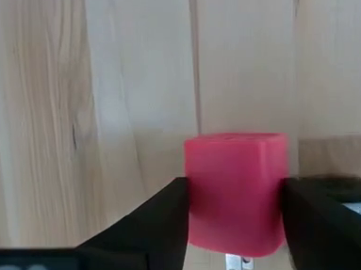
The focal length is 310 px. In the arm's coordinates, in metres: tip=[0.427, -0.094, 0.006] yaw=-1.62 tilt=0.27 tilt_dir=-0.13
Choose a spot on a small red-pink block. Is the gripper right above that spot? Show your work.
Small red-pink block: at (236, 203)
Going straight down, the gripper lands at: (238, 192)
Offset right in the image ≈ -0.002 m
Offset up in the image ≈ 0.000 m
Image right, in the arm's axes = (cos(yaw), sin(yaw)) = (cos(-1.62), sin(-1.62)) = (-0.049, -0.999)
Image up, in the arm's axes = (-sin(yaw), cos(yaw)) = (0.999, -0.049)
Move = offset right × image right + offset up × image up = -0.002 × (-0.049, -0.999) + 0.000 × (0.999, -0.049) = (0.000, 0.002) m
Goal = tip + move = (0.427, -0.094) + (0.000, 0.002) = (0.427, -0.092) m
Length of the move = √(0.000² + 0.002²) = 0.002 m
Lined up (within 0.02 m)? 0.002 < 0.02, so yes
